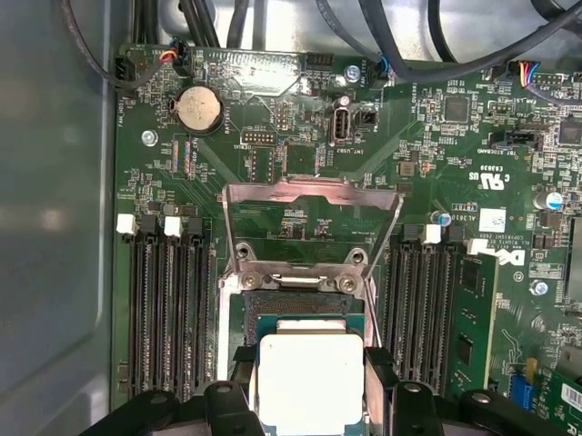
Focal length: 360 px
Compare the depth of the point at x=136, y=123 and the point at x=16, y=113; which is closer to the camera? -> the point at x=16, y=113
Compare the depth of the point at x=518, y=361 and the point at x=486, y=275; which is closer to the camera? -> the point at x=486, y=275
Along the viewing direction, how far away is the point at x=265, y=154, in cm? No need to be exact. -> approximately 17 cm
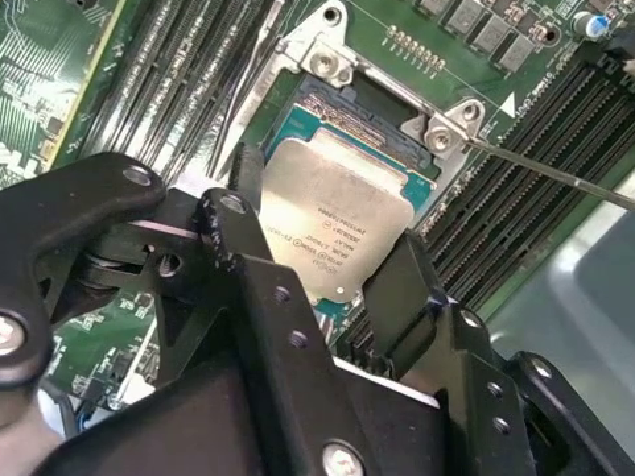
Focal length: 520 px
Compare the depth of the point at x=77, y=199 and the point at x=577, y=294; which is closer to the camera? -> the point at x=77, y=199
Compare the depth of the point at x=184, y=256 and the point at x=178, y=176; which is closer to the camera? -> the point at x=184, y=256
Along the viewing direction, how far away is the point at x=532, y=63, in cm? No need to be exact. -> approximately 17 cm
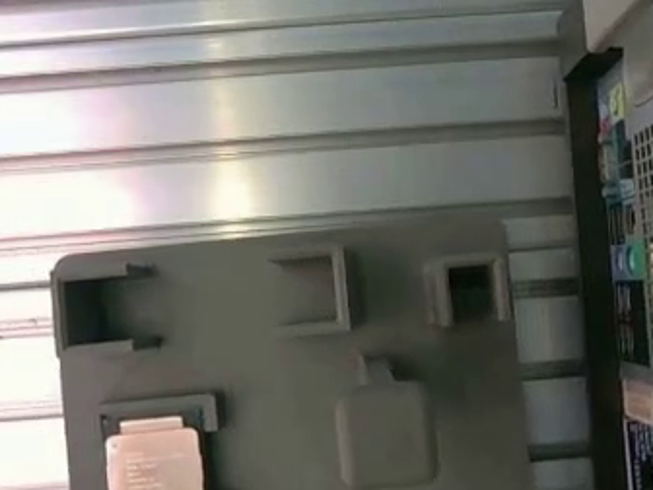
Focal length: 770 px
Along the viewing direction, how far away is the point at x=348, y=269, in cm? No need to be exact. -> approximately 37 cm
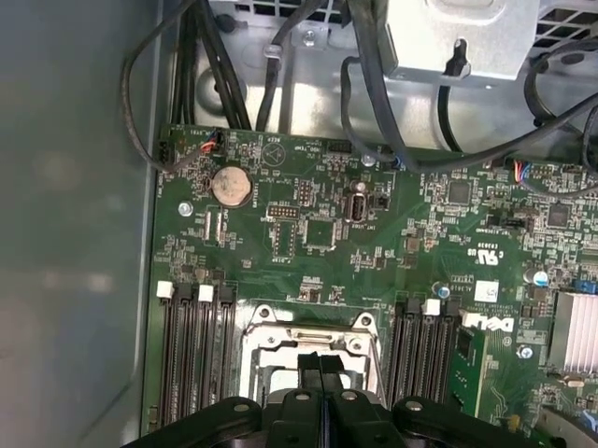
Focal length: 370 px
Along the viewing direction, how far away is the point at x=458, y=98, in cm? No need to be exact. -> approximately 21 cm
